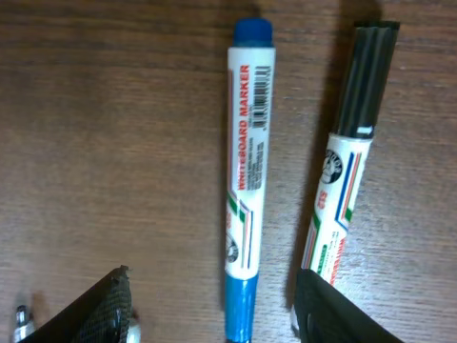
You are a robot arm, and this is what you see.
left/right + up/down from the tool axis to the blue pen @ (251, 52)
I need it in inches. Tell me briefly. Roughly 0.5in right and 2.5in up.
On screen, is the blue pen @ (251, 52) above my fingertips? Yes.
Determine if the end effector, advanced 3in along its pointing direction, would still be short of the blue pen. No.
